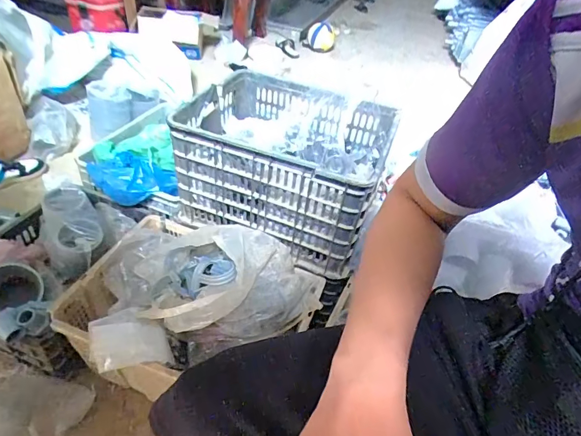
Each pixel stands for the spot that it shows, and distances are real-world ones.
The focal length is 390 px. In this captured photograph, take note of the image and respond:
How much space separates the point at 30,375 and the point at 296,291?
64.3cm

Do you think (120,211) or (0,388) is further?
(120,211)

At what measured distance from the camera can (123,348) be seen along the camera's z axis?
2.213ft

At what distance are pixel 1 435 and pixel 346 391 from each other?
83.5cm

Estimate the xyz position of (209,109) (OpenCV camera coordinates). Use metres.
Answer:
(-0.194, -0.259, 0.927)

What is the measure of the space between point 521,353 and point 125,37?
228.5cm

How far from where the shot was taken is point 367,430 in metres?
0.244

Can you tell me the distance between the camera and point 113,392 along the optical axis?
89.2cm

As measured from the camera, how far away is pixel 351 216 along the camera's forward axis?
2.481 ft

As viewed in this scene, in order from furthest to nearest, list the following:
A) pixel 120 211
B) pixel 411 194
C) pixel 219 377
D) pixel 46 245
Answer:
pixel 120 211
pixel 46 245
pixel 219 377
pixel 411 194

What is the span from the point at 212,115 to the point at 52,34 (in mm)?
1290

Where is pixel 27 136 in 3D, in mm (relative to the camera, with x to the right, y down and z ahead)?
(-1006, -313, 1483)

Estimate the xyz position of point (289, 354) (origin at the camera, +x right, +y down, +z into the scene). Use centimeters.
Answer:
(-0.1, 16.6, 46.9)

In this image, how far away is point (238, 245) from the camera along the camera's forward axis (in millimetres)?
695

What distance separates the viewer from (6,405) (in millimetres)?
813

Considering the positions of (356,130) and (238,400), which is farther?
(356,130)

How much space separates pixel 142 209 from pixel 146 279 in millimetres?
313

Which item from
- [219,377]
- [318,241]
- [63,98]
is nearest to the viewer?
[219,377]

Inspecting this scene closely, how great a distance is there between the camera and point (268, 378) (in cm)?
44.8

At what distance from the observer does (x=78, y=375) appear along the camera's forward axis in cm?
90.3

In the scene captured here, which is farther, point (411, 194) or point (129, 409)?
point (129, 409)

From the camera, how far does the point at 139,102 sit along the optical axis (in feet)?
4.933

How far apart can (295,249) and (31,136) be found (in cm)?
120.1
